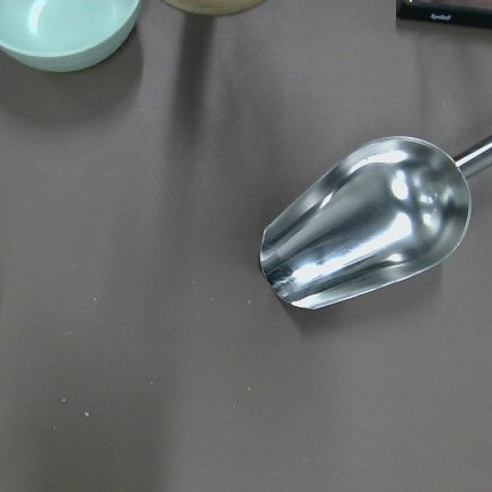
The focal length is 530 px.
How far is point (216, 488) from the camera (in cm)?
36.7
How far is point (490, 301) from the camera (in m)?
0.390
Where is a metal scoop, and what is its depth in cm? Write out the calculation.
Location: (388, 211)
Edge pixels: (390, 137), (434, 264)
Apparent size = √((434 − 390)² + (264 − 137)²) = 134 px
Physical size ≈ 9.6 cm
Distance from the camera = focal length × physical size / apparent size = 530 × 9.6 / 134 = 38.0 cm
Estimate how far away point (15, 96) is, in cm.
42.7
